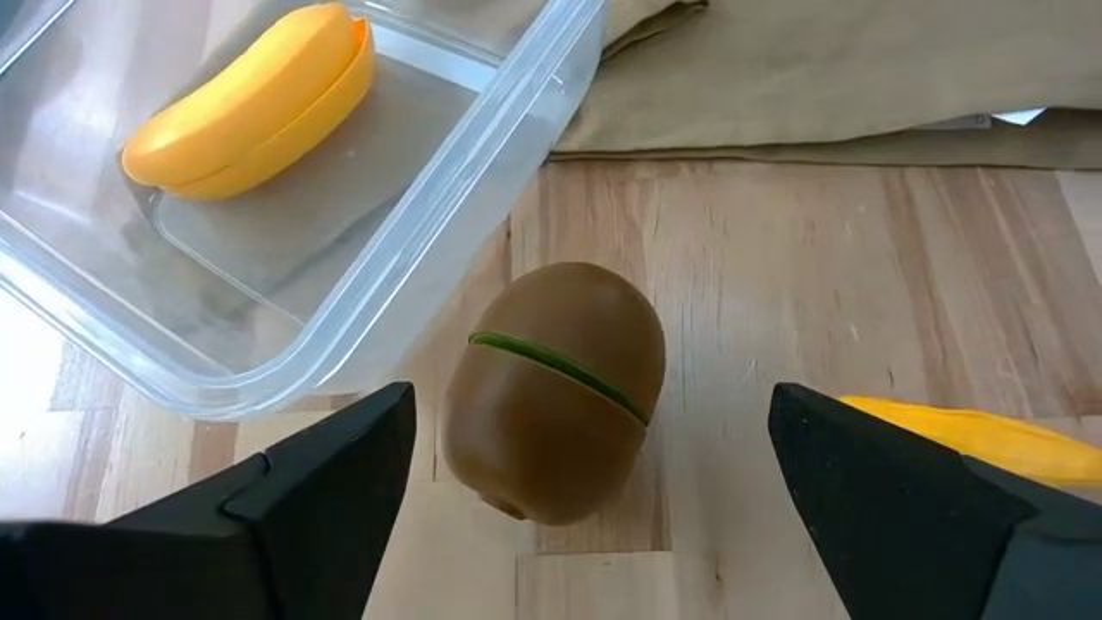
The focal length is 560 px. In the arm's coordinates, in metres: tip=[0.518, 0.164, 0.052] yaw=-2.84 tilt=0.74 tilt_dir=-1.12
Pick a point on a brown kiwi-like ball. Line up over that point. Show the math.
Brown kiwi-like ball: pixel (560, 371)
Going straight down, the gripper lands at: (610, 429)
Offset right in the picture: about -0.010 m
Offset up in the picture: about 0.012 m
Picture right, in the arm's axes = (cos(yaw), sin(yaw)) = (cos(-2.84), sin(-2.84)) = (-0.955, -0.297)
Picture up, in the arm's axes = (-sin(yaw), cos(yaw)) = (0.297, -0.955)
Move = offset right * picture right + offset up * picture up = -0.010 * (-0.955, -0.297) + 0.012 * (0.297, -0.955) = (0.013, -0.008) m
Goal = tip + move = (0.518, 0.164) + (0.013, -0.008) = (0.531, 0.156) m
Distance to move = sqrt(0.013^2 + (-0.008)^2) = 0.015 m
Lined up to begin with (within 0.02 m)? 0.015 < 0.02, so yes
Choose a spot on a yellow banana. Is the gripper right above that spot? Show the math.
Yellow banana: pixel (235, 131)
Going straight down, the gripper lands at: (610, 429)
Offset right in the picture: about -0.117 m
Offset up in the picture: about 0.100 m
Picture right, in the arm's axes = (cos(yaw), sin(yaw)) = (cos(-2.84), sin(-2.84)) = (-0.955, -0.297)
Picture up, in the arm's axes = (-sin(yaw), cos(yaw)) = (0.297, -0.955)
Move = offset right * picture right + offset up * picture up = -0.117 * (-0.955, -0.297) + 0.100 * (0.297, -0.955) = (0.141, -0.061) m
Goal = tip + move = (0.518, 0.164) + (0.141, -0.061) = (0.659, 0.103) m
Distance to move = sqrt(0.141^2 + (-0.061)^2) = 0.154 m
Lined up (within 0.02 m)? 0.154 >= 0.02, so no
